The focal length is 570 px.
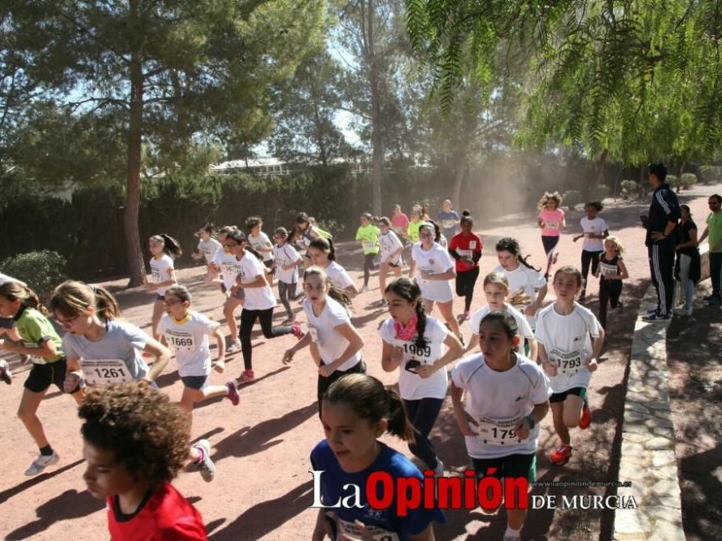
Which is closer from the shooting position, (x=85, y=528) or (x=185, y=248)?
(x=85, y=528)

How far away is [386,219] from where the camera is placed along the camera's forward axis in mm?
10873

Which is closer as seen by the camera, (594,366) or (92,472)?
(92,472)

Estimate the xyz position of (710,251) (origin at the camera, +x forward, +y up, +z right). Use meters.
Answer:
(9.23, 0.31, 5.77)

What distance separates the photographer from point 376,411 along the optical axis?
249 centimetres

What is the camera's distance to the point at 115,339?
14.8 ft

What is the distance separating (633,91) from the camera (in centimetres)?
457

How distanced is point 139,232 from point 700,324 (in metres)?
15.3

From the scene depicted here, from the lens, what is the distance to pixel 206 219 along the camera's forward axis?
1974 cm

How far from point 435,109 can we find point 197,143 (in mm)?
11582

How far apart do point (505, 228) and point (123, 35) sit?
60.9 ft

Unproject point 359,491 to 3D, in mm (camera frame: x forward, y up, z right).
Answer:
(2394, -929, -4)

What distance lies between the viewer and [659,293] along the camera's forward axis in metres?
7.79

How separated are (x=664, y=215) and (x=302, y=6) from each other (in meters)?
10.9

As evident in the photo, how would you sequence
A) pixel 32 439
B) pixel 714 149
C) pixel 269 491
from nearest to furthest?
pixel 714 149
pixel 269 491
pixel 32 439

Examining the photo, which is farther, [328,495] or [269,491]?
[269,491]

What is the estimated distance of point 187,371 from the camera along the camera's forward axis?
204 inches

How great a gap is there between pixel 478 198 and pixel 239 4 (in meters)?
21.5

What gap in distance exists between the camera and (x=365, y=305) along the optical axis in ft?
36.8

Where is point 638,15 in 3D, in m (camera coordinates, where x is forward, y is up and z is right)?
(4.59, 2.09, 2.27)

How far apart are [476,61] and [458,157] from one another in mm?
23647

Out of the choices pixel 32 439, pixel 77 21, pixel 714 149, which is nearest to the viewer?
pixel 714 149

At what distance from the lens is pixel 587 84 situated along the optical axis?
4187mm
